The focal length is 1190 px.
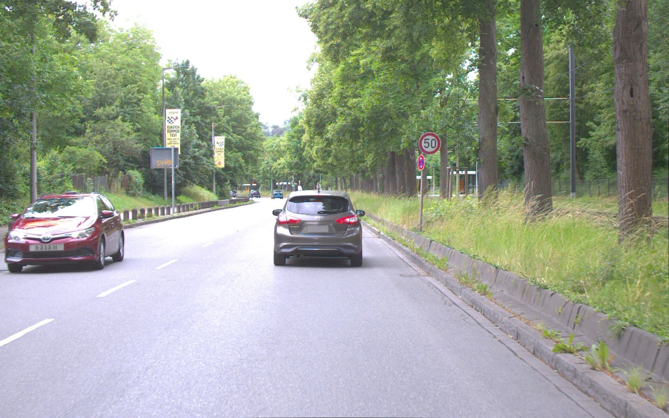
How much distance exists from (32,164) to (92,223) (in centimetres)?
3626

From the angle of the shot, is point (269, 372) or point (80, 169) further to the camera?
point (80, 169)

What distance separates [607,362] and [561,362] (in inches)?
43.7

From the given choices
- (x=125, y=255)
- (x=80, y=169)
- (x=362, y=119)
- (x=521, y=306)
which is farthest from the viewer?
(x=80, y=169)

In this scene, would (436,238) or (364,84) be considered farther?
(364,84)

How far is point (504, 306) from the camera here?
1450cm

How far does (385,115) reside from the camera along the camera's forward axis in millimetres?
53937

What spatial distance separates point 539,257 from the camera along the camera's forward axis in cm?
1576

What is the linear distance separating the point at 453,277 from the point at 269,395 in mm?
10716

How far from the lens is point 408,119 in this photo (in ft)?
183

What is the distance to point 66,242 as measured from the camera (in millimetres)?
22277

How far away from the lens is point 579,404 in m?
8.75

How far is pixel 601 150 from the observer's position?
7893 centimetres

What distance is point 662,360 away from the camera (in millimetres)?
8791

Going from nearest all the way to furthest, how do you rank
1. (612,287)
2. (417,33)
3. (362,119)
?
(612,287) → (417,33) → (362,119)

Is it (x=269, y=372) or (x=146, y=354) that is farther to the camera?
(x=146, y=354)

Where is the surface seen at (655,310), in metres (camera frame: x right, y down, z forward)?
(2.98, 0.97, 11.01)

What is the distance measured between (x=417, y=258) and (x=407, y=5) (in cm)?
621

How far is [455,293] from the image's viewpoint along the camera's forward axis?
701 inches

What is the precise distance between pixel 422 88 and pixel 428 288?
34.8 m

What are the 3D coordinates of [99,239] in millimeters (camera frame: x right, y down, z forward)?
(-4389, 642, 22511)

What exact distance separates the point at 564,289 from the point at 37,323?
5.96 meters

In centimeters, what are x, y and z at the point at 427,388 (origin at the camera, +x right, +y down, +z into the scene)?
(74, 142, 928)
